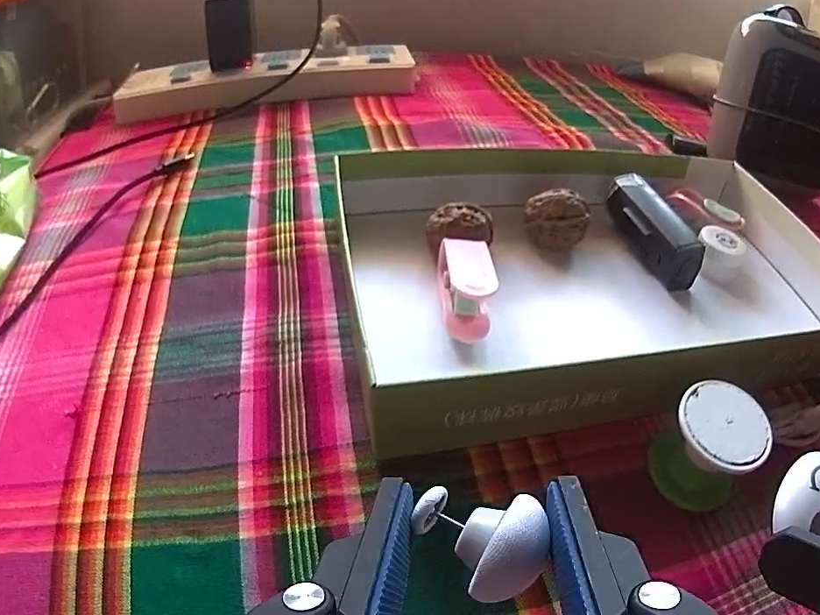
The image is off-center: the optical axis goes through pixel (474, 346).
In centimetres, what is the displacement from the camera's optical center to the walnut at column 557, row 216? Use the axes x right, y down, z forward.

(3.8, -6.5, 24.4)

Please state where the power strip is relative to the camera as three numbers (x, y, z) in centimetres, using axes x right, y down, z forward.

(-8.3, -22.7, 38.1)

